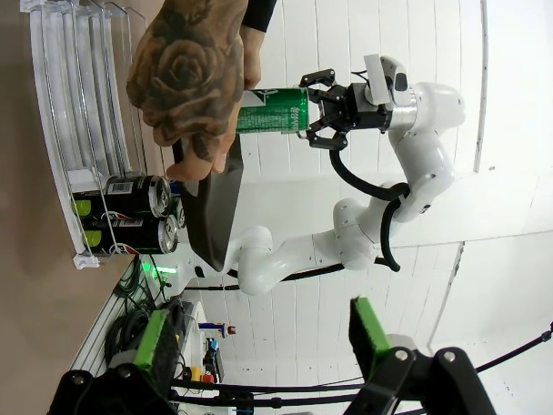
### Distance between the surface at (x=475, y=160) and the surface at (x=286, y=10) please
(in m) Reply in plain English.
Straight-line distance, the surface at (x=475, y=160) to the surface at (x=286, y=10): 1.64m.

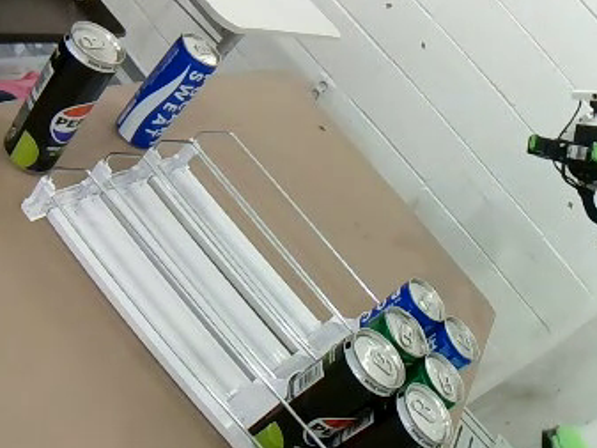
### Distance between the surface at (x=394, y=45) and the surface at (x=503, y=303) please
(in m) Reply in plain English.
Straight-line distance, the surface at (x=394, y=45) to the surface at (x=503, y=303): 0.93m.

